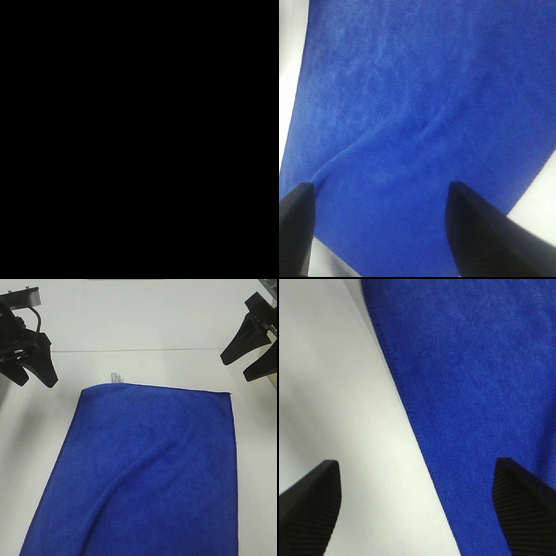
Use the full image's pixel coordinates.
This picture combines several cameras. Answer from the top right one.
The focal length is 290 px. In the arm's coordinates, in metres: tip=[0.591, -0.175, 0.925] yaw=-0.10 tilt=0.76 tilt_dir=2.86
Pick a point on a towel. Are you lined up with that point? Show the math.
Towel: at (427, 115)
Spot straight below the gripper: (518, 130)
Error right in the picture ≈ -0.089 m
Error up in the picture ≈ 0.002 m
Picture right, in the arm's axes = (cos(yaw), sin(yaw)) = (cos(-0.10), sin(-0.10)) = (0.995, -0.100)
Picture up, in the arm's axes = (-sin(yaw), cos(yaw)) = (0.100, 0.995)
Move = error right × picture right + error up × picture up = -0.089 × (0.995, -0.100) + 0.002 × (0.100, 0.995) = (-0.088, 0.011) m
Goal = tip + move = (0.591, -0.175) + (-0.088, 0.011) = (0.503, -0.164) m
Distance to move = √((-0.088)² + 0.011²) = 0.089 m
Lined up (within 0.02 m)? 0.089 ≥ 0.02, so no
